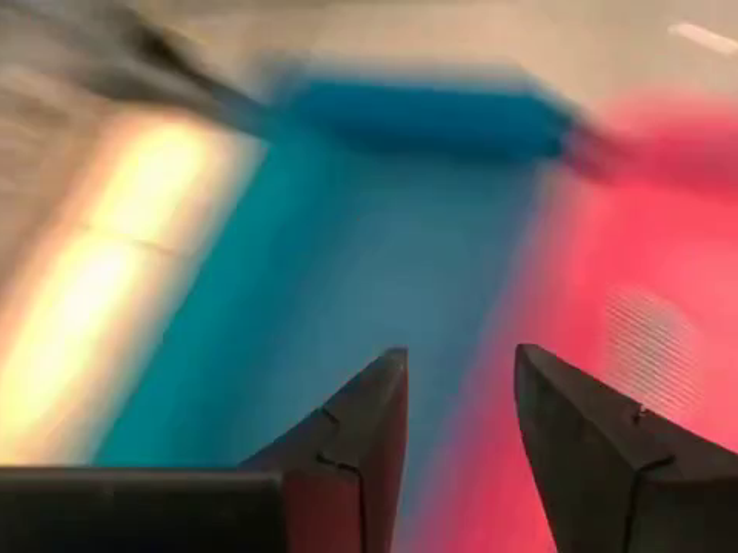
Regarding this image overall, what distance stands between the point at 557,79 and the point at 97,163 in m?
0.45

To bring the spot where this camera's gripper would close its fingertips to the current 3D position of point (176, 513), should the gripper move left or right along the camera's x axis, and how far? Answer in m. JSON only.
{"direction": "left", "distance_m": 0.034}

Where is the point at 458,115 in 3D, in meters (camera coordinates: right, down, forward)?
(0.049, -0.087, 0.266)

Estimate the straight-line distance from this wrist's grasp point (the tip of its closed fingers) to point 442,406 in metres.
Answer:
0.16

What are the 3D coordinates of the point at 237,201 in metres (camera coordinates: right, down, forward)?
(-0.072, -0.041, 0.283)

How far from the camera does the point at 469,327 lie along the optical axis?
26.4 centimetres

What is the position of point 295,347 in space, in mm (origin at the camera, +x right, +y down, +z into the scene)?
(-45, 45, 318)

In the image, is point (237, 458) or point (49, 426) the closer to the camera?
point (237, 458)

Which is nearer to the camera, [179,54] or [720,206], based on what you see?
[720,206]

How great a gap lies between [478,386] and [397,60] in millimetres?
273

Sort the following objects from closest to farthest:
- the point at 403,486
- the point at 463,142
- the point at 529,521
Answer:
the point at 529,521 < the point at 403,486 < the point at 463,142

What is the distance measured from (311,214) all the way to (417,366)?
118 millimetres

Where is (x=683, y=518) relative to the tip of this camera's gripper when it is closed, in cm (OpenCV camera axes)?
(1.2, 0.5, -6.1)

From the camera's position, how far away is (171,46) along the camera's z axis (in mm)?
490

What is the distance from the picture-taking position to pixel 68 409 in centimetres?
40.7

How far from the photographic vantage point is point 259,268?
0.985ft

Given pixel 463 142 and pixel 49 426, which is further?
pixel 49 426

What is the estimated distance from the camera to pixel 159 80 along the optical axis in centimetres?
49.0

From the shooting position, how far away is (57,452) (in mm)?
391

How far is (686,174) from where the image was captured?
0.24 m

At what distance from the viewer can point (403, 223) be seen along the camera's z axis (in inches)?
12.40

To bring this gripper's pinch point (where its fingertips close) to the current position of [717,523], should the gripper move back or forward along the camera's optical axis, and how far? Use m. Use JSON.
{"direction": "back", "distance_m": 0.065}

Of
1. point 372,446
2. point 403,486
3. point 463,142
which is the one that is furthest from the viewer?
point 463,142

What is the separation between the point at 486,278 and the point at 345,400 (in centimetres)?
20.7

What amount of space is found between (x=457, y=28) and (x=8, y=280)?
486 millimetres

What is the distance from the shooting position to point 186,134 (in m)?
0.48

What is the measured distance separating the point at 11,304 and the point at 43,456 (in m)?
0.18
